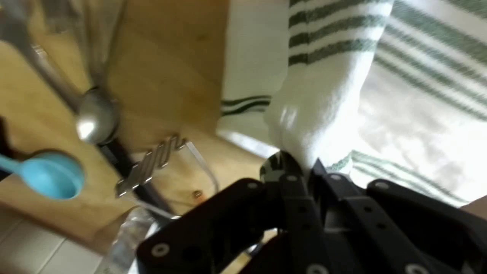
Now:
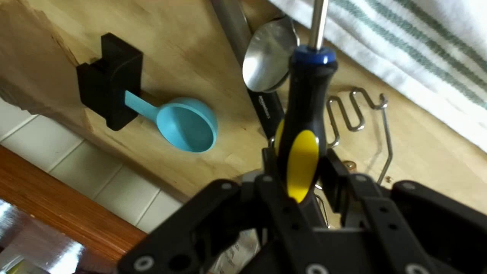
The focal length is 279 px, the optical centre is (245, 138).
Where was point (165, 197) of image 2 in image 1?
[70, 245]
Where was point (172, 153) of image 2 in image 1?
[59, 202]
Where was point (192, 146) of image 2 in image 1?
[62, 194]
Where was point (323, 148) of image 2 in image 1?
moved
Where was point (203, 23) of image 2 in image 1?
[46, 92]
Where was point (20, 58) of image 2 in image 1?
out of view
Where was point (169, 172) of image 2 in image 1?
[62, 220]
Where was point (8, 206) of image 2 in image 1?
out of view
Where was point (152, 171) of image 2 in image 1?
[47, 221]
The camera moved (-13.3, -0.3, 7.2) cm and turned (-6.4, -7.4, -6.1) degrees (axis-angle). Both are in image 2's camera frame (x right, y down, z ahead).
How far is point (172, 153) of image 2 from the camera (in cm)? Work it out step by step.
In image 1: (59, 202)
Lens distortion: small
Without the rotation = (59, 202) rotated by (6.4, 7.4, 6.1) degrees = (106, 150)
Shift in x = 106 − 172 = -66 px
Pixels from centre = 106 − 245 = -139 px
Depth = (focal length × move right − pixels from centre × move ahead) / shift = (279 × (-13.3) − (-139) × 7.2) / (-66) = (-3710.7 − (-1000.8)) / (-66) = -2709.9 / (-66) = 41.1 cm
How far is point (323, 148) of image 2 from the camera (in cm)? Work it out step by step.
In image 1: it moved, so can't triangulate
Depth by eye ≈ 15.6 cm
